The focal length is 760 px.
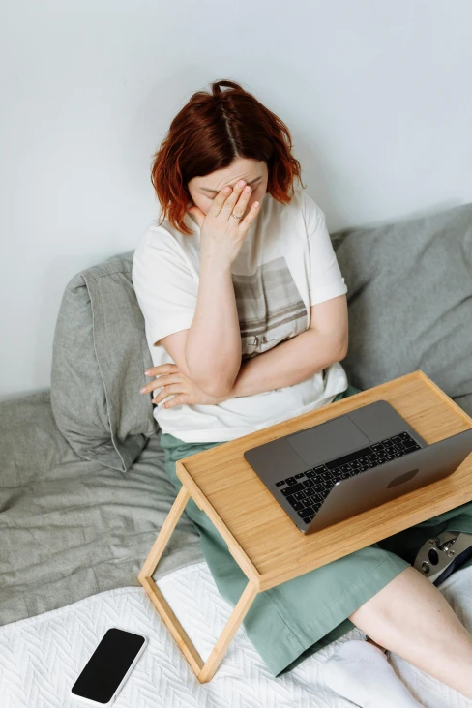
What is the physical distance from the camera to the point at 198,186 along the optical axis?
57.0 inches

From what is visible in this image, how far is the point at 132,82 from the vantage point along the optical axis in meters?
1.59

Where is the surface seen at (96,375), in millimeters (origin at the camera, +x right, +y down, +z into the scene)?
(-316, 49, 1712)

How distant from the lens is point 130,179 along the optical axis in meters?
1.70

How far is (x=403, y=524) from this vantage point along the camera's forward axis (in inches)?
50.8

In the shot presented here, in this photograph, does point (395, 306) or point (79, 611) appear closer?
point (79, 611)

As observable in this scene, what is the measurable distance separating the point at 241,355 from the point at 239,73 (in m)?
0.65

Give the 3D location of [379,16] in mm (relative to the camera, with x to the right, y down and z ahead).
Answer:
(337, -792, 1778)

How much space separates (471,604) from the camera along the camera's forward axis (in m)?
1.48

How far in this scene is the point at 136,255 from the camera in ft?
5.17

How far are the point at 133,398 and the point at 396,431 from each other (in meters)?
0.62

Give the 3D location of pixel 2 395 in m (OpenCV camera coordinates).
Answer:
(-0.58, 0.10, 1.88)

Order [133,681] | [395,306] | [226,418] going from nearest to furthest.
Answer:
[133,681] < [226,418] < [395,306]

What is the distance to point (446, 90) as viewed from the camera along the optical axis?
1.97 meters

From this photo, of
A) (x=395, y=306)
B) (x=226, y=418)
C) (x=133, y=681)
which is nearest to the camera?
(x=133, y=681)

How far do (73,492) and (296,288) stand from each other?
2.22 feet

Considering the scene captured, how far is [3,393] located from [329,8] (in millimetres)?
1191

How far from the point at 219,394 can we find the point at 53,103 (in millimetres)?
680

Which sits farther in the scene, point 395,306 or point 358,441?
point 395,306

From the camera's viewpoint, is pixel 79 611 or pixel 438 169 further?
pixel 438 169

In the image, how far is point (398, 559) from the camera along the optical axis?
1.41 metres

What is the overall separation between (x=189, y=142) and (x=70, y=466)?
2.66 ft

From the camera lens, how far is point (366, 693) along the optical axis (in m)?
1.31
